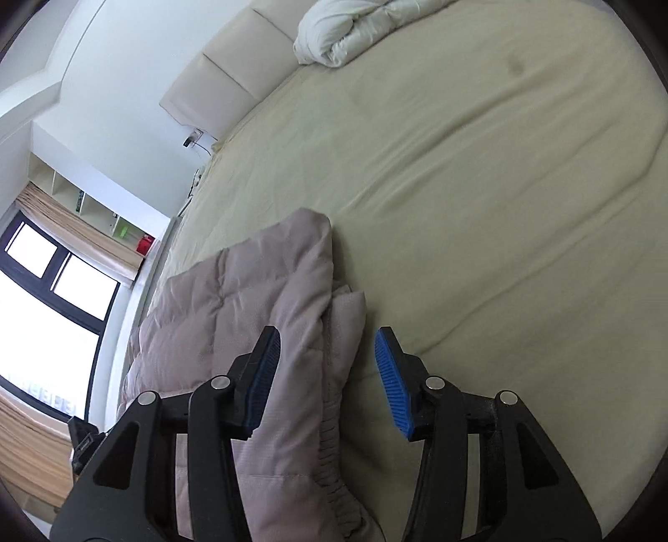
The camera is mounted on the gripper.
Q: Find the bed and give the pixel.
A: <479, 187>
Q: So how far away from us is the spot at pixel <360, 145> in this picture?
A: about 12.5 inches
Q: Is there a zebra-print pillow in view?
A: nope
